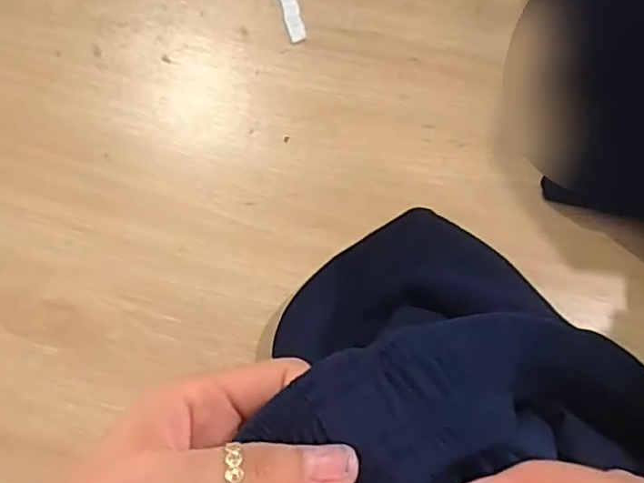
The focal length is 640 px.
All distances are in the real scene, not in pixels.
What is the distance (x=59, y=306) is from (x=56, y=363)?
0.038 metres

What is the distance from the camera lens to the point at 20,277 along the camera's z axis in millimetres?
419

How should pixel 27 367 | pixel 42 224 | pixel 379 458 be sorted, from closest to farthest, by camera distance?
pixel 379 458 → pixel 27 367 → pixel 42 224

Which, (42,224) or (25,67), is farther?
(25,67)

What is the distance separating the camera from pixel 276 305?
1.379 ft

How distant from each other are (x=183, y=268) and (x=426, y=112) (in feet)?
0.729

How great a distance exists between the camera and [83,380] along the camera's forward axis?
39.2 centimetres

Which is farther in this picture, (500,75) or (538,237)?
(500,75)

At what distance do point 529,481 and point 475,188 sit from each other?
0.317 metres

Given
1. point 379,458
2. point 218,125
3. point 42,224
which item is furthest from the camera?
point 218,125

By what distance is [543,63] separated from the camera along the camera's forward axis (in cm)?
49.0

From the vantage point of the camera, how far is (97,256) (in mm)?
424

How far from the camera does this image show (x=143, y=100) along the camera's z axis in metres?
0.488

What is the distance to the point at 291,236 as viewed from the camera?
0.438 meters

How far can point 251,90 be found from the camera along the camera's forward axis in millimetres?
498

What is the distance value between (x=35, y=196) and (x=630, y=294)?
1.351 feet

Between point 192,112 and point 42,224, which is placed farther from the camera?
point 192,112

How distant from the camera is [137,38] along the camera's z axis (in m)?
0.517

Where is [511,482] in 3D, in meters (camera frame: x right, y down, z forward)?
(0.049, 0.063, 0.169)

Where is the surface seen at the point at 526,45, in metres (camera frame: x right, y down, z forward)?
(0.158, -0.152, 0.498)

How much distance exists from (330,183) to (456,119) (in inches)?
4.58

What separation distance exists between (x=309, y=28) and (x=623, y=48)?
0.776 feet

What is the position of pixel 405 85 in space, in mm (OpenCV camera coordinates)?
(66, -124, 507)
